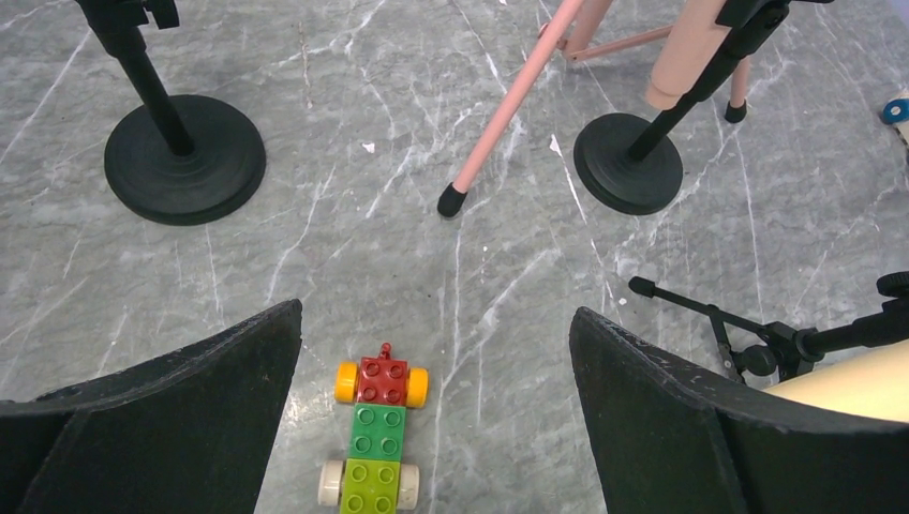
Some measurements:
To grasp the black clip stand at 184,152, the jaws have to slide left.
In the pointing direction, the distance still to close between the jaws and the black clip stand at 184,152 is 0.20 m.
